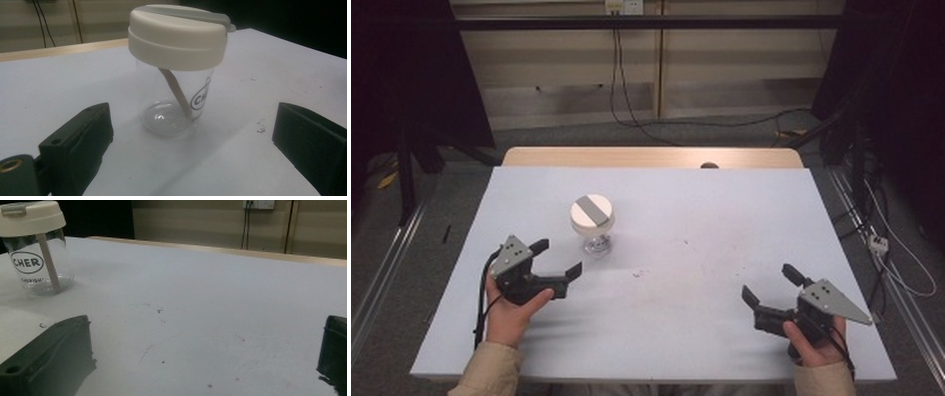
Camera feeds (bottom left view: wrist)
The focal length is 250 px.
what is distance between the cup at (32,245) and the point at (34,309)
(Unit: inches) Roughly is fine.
3in.
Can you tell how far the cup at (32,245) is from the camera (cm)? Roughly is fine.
31cm.
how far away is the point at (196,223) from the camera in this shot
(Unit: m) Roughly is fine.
1.59m.
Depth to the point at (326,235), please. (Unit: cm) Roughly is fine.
133cm.
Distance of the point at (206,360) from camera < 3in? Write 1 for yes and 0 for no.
0
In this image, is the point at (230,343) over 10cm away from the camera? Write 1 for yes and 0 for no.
1
